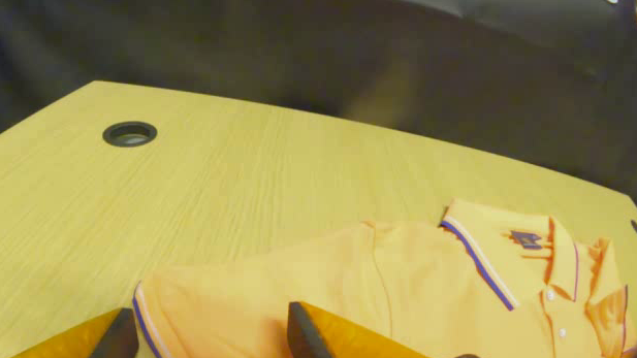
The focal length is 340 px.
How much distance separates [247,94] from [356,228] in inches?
11.87

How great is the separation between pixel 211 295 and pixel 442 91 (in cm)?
42.3

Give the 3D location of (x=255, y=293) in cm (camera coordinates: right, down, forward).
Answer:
(-3.1, 7.3, 17.2)

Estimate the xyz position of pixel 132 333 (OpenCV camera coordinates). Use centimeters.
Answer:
(-7.7, 8.3, 11.8)

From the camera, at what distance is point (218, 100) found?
384 millimetres

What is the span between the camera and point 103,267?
5.95 inches

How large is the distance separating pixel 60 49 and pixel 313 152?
1.557 feet

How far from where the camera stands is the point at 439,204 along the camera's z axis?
296 millimetres

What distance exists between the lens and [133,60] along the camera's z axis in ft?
1.354

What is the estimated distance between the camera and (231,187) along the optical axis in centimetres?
24.6

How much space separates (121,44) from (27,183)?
1.098ft

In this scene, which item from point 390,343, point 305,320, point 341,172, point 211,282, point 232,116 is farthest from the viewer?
point 232,116

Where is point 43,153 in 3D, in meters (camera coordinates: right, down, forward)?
(-0.236, -0.024, 0.214)

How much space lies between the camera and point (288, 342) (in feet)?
0.461

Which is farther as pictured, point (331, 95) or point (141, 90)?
point (331, 95)

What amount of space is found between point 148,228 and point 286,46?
0.337 m

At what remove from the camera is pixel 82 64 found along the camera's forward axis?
1.338 ft

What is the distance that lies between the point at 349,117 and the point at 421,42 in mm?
162

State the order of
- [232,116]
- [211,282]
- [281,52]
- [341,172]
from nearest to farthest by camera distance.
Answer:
[211,282]
[341,172]
[232,116]
[281,52]

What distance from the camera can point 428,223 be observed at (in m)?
0.267

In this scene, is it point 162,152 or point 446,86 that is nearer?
point 162,152

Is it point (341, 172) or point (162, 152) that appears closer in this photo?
point (162, 152)

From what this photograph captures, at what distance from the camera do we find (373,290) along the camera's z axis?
19.3 cm
